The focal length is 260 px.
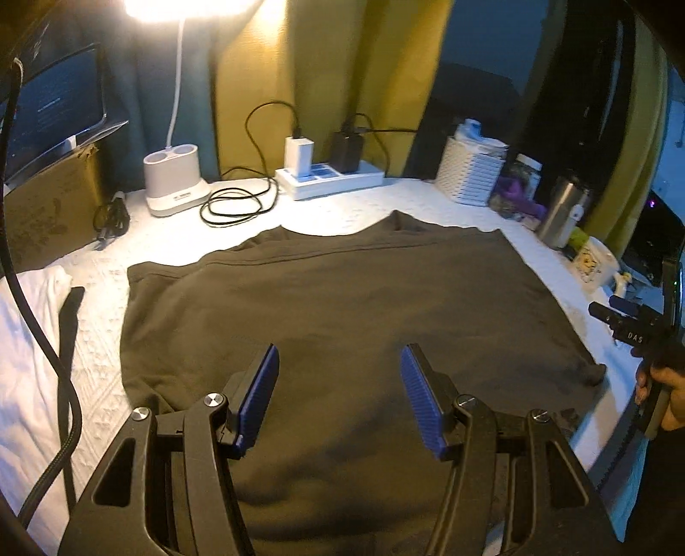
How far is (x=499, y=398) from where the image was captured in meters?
0.197

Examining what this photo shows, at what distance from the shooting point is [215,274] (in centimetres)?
22.9

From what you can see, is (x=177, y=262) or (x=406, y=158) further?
(x=406, y=158)

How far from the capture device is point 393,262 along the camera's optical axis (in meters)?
0.303

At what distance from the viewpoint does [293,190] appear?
369mm

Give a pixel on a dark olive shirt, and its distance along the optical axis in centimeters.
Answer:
(343, 291), 26.1 centimeters

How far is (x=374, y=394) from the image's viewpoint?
0.190m

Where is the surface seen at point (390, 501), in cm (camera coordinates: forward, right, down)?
(12.5, 3.2, 14.2)

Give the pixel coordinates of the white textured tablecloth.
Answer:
(102,342)

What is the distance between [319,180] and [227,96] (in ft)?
0.658

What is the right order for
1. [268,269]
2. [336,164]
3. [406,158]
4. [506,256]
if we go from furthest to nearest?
[406,158] → [336,164] → [506,256] → [268,269]

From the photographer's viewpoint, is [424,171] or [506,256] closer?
[506,256]

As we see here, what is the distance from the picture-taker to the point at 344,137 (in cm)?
37.1

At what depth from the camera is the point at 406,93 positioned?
0.347 metres

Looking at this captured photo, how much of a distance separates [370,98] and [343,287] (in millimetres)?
343

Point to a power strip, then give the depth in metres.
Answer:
[329,180], 0.393 metres

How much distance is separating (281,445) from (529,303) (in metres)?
0.331

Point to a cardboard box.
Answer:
[46,205]

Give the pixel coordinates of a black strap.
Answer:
(68, 325)

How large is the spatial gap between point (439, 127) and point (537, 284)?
334 millimetres

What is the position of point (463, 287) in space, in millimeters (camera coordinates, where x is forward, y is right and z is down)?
(290, 146, 5)

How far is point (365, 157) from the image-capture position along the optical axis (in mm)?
465
